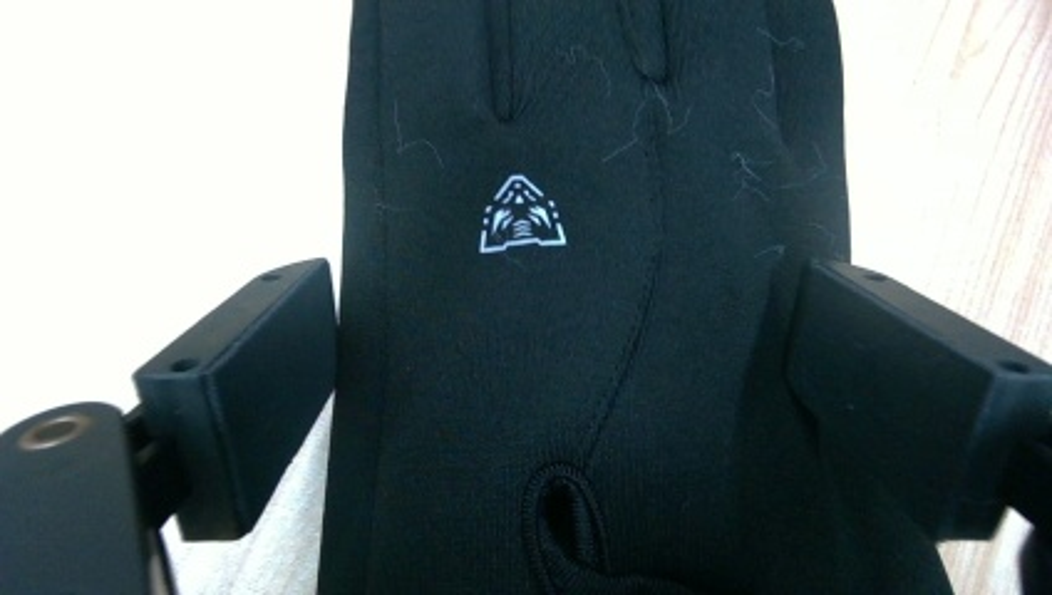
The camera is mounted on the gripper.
Do you know how wide the small white logo seen at (519, 221) is? The small white logo seen at (519, 221) has a width of 13 millimetres.
Estimate the camera's range to the small white logo seen at (519, 221). Measured from the camera, the small white logo seen at (519, 221) is 98 millimetres away.
